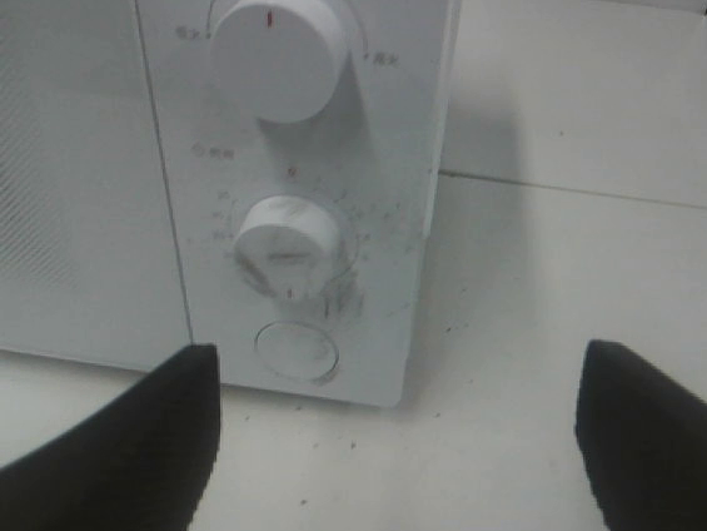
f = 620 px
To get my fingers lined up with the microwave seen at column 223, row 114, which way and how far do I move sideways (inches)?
Left 2.2 in.
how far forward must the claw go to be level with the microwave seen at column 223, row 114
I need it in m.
0.107 m.
